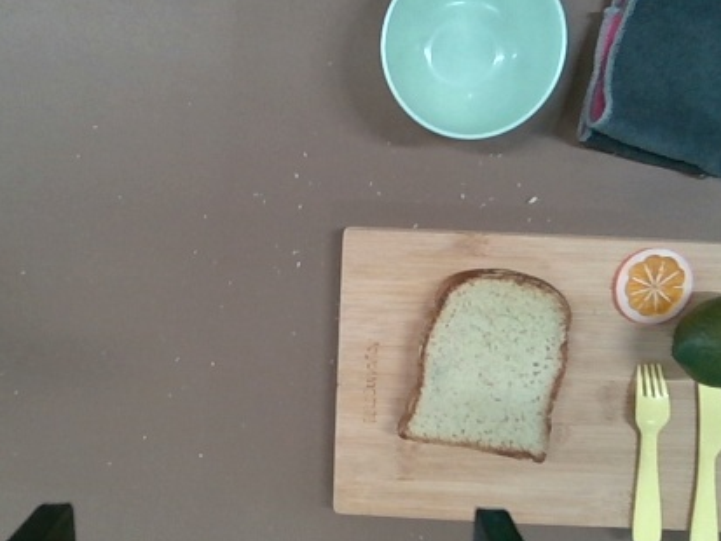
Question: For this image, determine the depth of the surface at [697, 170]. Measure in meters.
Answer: It's 0.501 m away.

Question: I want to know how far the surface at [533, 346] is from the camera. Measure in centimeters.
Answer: Maybe 51.0 cm.

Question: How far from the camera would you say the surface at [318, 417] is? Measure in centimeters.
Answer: The depth is 55.5 cm.

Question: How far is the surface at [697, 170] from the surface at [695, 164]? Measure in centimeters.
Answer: Roughly 1.2 cm in a straight line.

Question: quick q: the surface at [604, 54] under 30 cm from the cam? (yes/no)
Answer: No

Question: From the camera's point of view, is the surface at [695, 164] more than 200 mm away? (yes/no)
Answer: Yes

